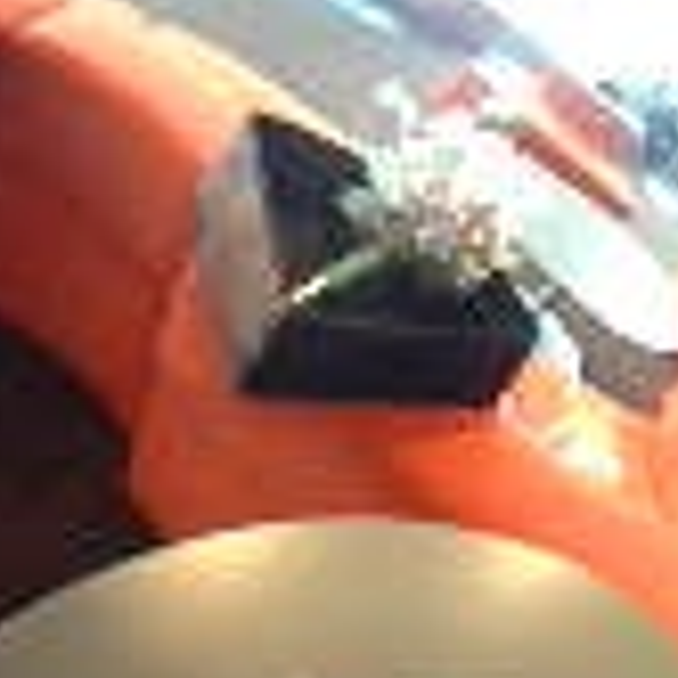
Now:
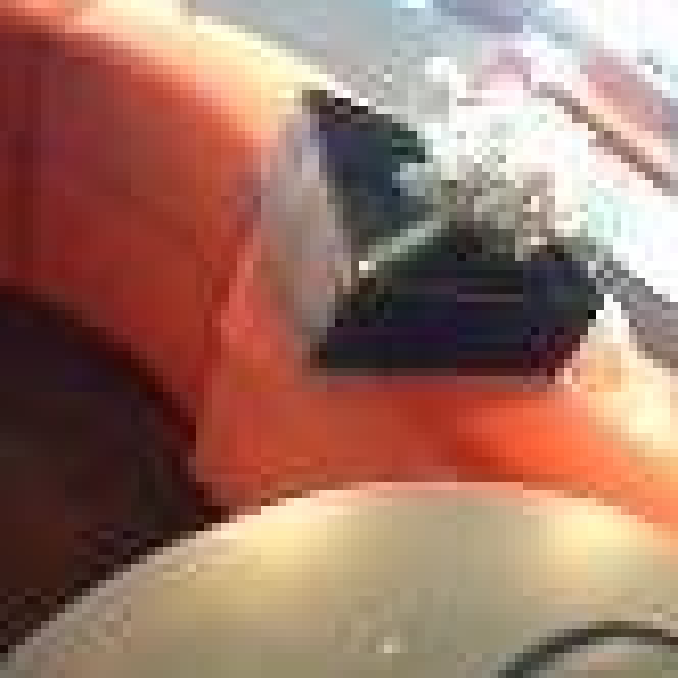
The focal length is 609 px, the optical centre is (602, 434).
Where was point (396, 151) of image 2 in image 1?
[344, 175]
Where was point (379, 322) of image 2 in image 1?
[311, 353]
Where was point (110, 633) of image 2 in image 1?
[32, 658]
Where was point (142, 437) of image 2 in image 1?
[80, 453]
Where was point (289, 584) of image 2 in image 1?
[206, 619]
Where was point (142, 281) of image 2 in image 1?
[86, 296]
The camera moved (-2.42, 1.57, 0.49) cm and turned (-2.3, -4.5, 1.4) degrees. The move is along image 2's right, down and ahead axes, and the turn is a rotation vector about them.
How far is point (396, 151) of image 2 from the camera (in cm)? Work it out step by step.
Match in image 1: (344, 175)
Lens distortion: too large to triangulate
Estimated depth ≈ 80.0 cm
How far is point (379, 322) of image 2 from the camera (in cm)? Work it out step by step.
Match in image 1: (311, 353)
Lens distortion: too large to triangulate
Estimated depth ≈ 58.9 cm
